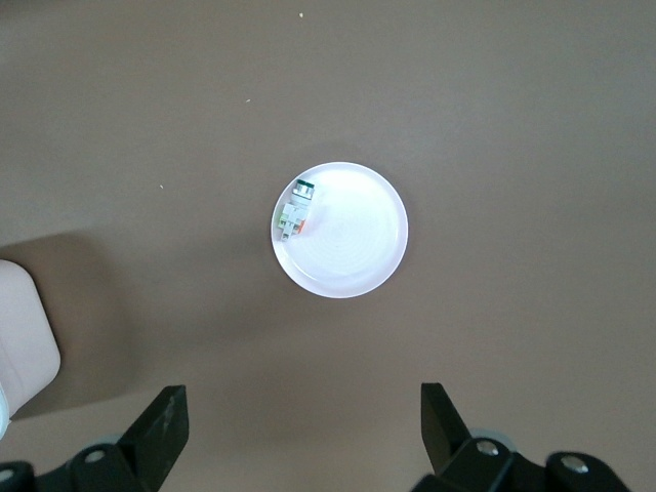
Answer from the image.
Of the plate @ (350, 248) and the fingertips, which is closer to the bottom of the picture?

The fingertips are nearer the bottom of the picture than the plate @ (350, 248).

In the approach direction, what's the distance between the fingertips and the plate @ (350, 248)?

Close to 39.5 cm.

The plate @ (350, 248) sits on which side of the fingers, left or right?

Right, that's it.

